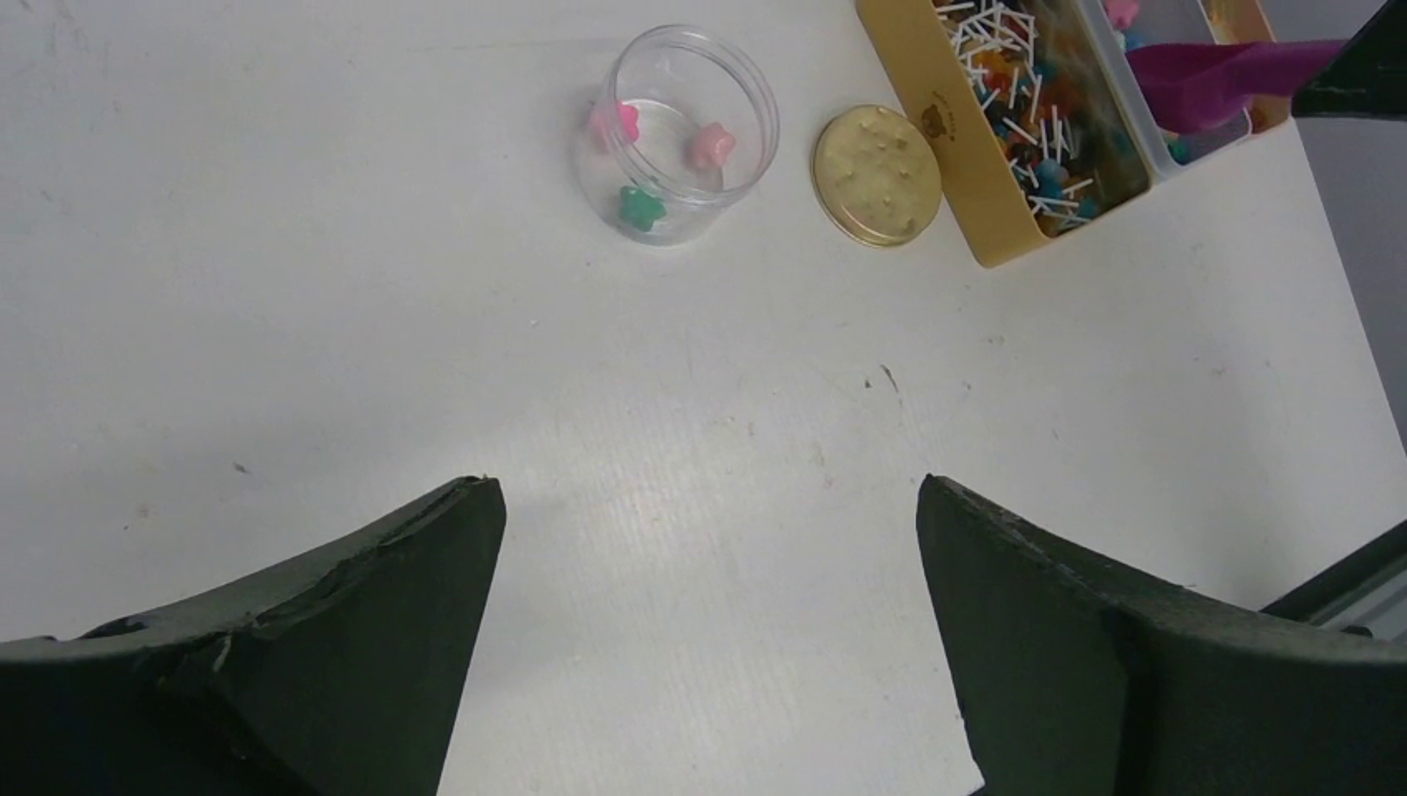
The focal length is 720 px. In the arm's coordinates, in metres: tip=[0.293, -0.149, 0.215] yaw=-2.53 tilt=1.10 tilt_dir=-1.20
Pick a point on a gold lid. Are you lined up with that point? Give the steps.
Gold lid: pixel (876, 178)
Where the gripper would land if it went straight down: (530, 514)
Gap right in the picture ≈ 0.183 m
Gap up in the picture ≈ 0.192 m
Picture right, in the arm's axes = (cos(yaw), sin(yaw)) = (cos(-2.53), sin(-2.53)) = (-0.819, -0.574)
Picture up, in the arm's axes = (-sin(yaw), cos(yaw)) = (0.574, -0.819)
Move = gap right * picture right + gap up * picture up = 0.183 * (-0.819, -0.574) + 0.192 * (0.574, -0.819) = (-0.040, -0.262) m
Target = tip + move = (0.293, -0.149) + (-0.040, -0.262) = (0.253, -0.411) m
Distance to move = sqrt((-0.040)^2 + (-0.262)^2) = 0.265 m
Lined up (within 0.02 m)? 0.265 >= 0.02, so no
